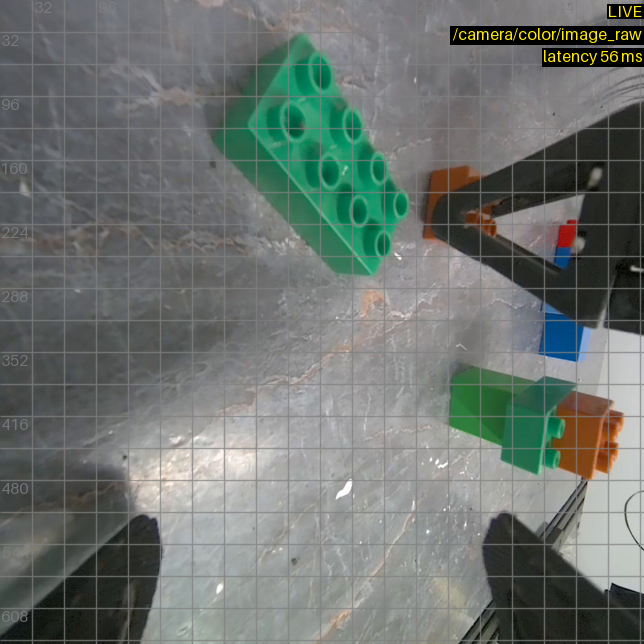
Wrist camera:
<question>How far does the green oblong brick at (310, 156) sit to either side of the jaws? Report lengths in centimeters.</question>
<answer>Left by 0.3 cm</answer>
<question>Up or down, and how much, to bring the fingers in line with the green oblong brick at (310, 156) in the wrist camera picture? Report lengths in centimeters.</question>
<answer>Up by 8.2 cm</answer>
